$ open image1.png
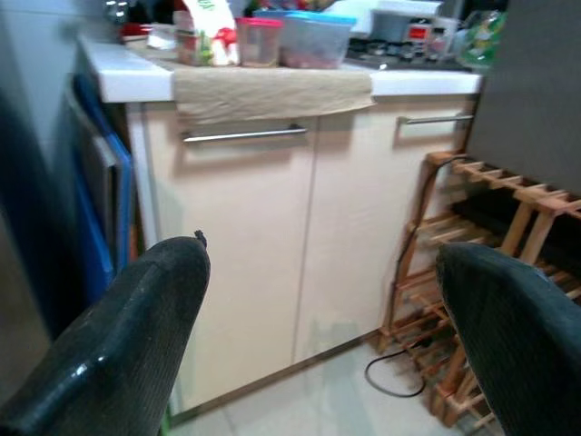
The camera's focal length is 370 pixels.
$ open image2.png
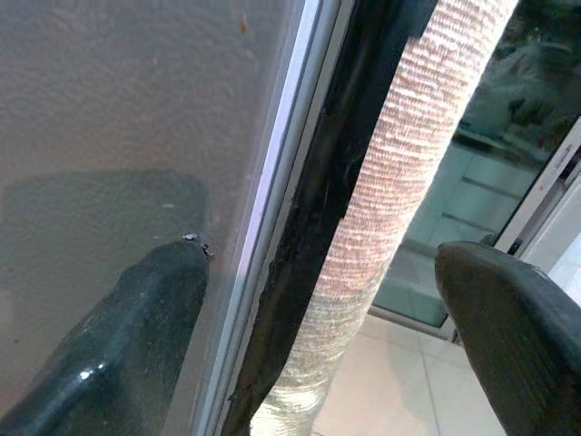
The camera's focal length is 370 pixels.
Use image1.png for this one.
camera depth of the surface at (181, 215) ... 0.583m
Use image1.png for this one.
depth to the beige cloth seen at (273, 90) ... 0.555m
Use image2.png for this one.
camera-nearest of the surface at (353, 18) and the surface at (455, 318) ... the surface at (353, 18)
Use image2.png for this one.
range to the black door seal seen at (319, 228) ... 0.093m
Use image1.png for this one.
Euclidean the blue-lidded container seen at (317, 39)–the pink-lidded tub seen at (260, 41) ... 0.100m
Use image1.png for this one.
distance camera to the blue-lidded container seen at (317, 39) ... 0.599m
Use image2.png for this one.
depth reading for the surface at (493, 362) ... 0.076m
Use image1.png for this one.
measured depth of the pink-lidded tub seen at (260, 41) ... 0.559m
